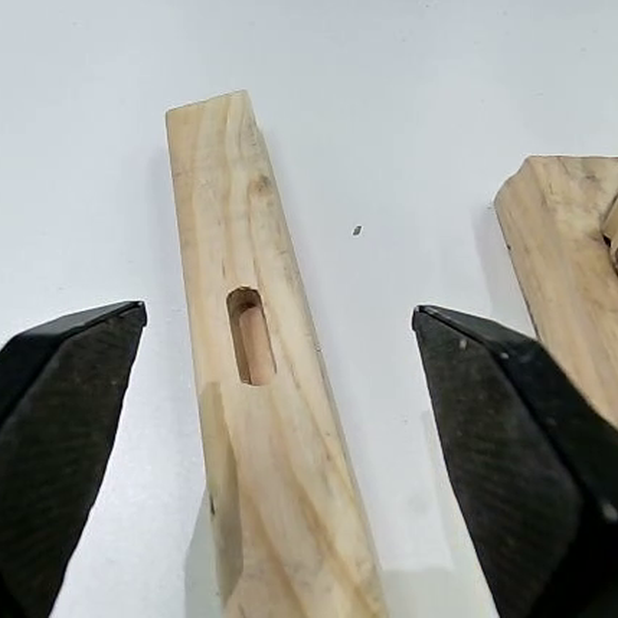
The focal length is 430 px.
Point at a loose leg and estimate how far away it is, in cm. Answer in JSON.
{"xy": [260, 474], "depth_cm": 11.4}
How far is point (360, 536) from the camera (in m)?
0.107
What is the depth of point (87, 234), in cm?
17.3
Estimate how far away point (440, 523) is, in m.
0.128
